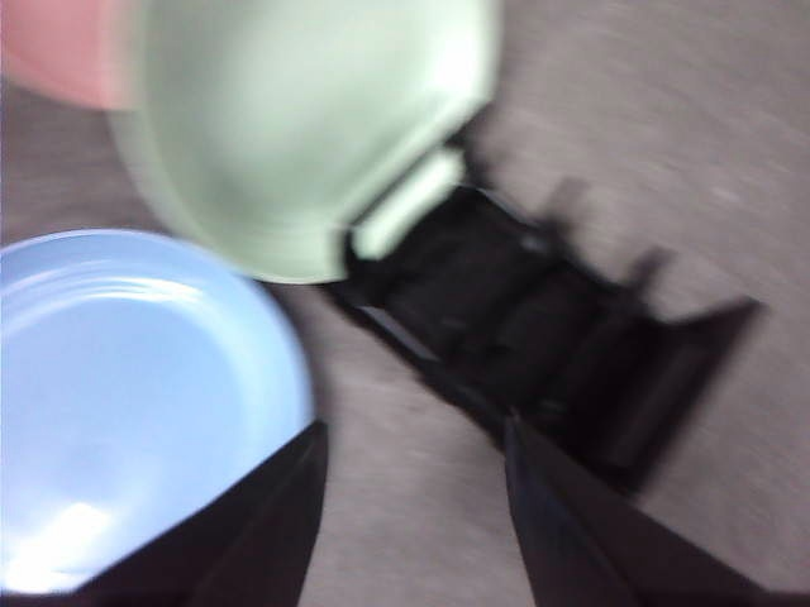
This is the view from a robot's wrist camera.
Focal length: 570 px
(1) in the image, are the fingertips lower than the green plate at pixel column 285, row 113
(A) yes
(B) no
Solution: (A) yes
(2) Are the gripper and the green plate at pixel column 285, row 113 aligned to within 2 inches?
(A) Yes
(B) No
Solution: (B) No
